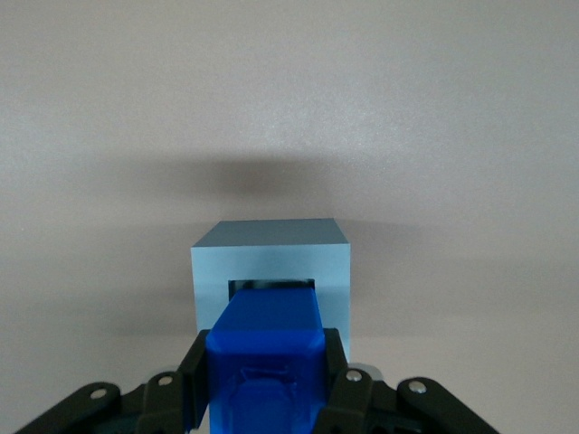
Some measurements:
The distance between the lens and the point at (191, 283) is 28 cm.
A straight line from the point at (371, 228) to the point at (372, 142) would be 7 cm long.
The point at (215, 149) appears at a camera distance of 26 cm.
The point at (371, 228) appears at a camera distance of 27 cm.
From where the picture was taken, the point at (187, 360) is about 12 cm away.
